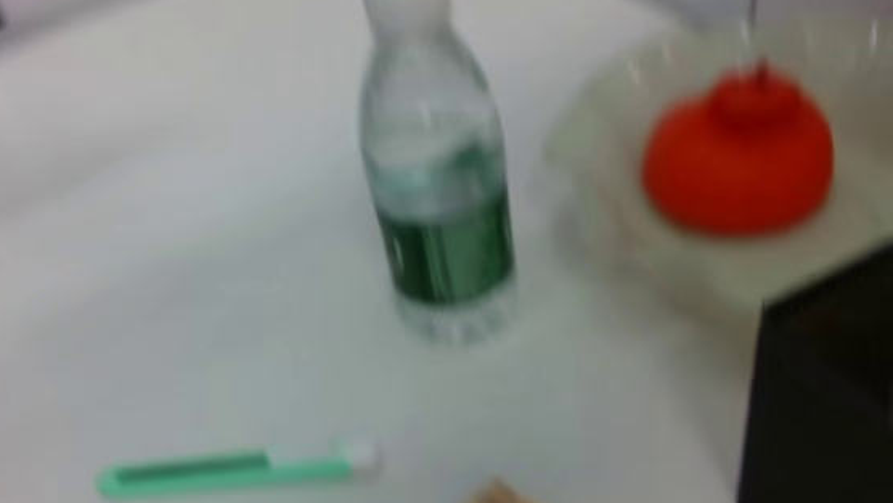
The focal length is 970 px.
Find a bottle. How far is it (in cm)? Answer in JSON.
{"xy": [439, 193], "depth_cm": 39.6}
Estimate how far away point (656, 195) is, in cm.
48.5
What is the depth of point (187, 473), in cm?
42.8
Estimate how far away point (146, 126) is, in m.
0.66
